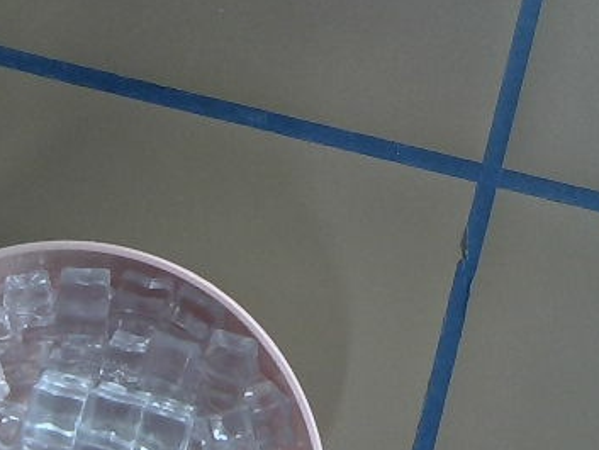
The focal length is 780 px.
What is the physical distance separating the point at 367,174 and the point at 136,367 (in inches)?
5.62

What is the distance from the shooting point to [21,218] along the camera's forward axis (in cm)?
40.8

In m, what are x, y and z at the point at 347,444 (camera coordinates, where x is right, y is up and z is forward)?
(0.024, -0.110, 0.406)

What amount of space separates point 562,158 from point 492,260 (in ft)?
0.21

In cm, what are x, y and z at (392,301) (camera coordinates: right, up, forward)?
(4.7, -3.8, 40.0)

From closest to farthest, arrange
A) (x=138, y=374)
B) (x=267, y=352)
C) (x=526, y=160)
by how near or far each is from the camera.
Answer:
(x=267, y=352) < (x=138, y=374) < (x=526, y=160)

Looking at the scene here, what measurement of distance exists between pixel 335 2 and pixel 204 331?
174 millimetres

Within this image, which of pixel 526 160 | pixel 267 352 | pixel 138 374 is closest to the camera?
pixel 267 352

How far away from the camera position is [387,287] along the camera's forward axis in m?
0.40

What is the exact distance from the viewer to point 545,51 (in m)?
0.39

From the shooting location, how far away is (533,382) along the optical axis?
1.307ft

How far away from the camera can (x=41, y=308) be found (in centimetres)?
35.6

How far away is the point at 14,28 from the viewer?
40.2 centimetres

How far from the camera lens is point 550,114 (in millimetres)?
389

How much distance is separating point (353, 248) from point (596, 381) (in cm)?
13.9

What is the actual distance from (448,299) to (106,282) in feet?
0.55

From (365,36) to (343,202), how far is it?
8.6 centimetres

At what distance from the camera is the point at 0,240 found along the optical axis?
1.343 feet

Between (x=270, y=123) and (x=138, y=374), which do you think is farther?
(x=270, y=123)

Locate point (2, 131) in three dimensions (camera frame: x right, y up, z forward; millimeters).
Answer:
(-150, 48, 406)

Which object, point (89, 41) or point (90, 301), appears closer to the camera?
point (90, 301)

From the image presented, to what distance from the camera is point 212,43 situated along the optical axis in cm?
39.7

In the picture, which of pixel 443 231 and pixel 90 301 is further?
pixel 443 231
